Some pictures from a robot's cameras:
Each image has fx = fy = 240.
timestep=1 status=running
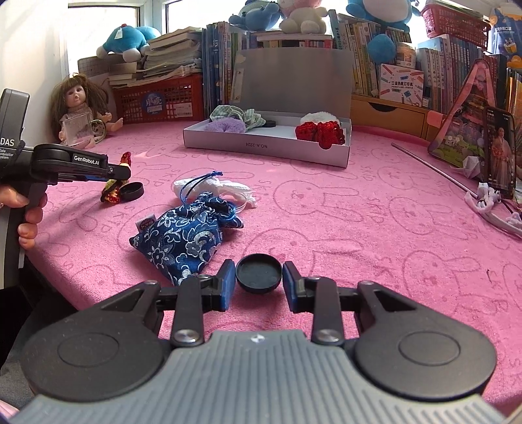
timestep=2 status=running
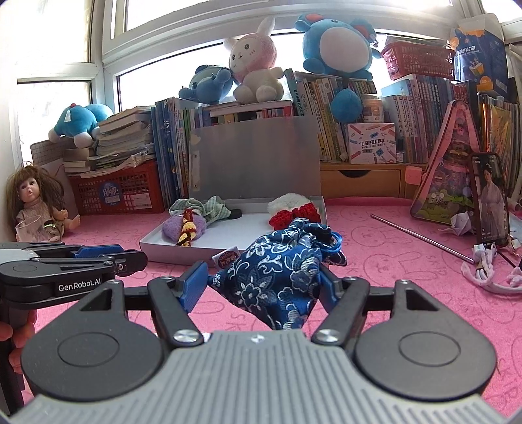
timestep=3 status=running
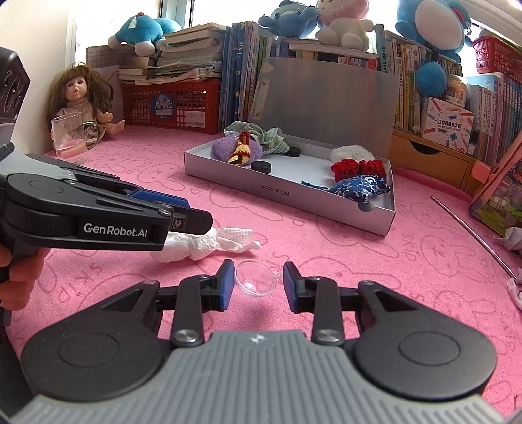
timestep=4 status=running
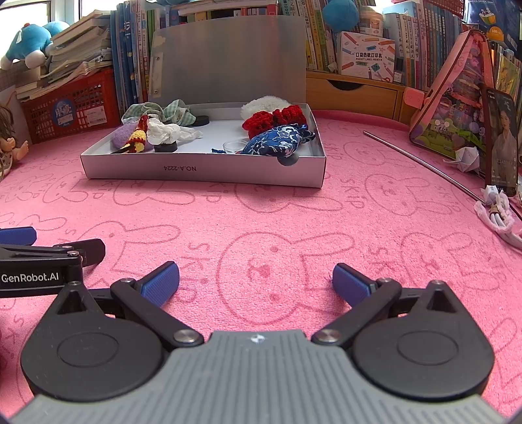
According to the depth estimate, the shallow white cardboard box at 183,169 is 24.3 centimeters from the camera.
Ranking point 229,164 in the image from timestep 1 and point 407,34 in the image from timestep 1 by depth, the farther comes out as point 407,34 in the image from timestep 1.
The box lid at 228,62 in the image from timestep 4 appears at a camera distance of 40.3 centimeters.
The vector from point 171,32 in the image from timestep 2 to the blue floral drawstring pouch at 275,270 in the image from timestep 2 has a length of 88.5 centimeters.
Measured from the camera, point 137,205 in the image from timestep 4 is 22.0 centimeters away.
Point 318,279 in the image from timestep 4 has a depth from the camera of 15.5 centimeters.
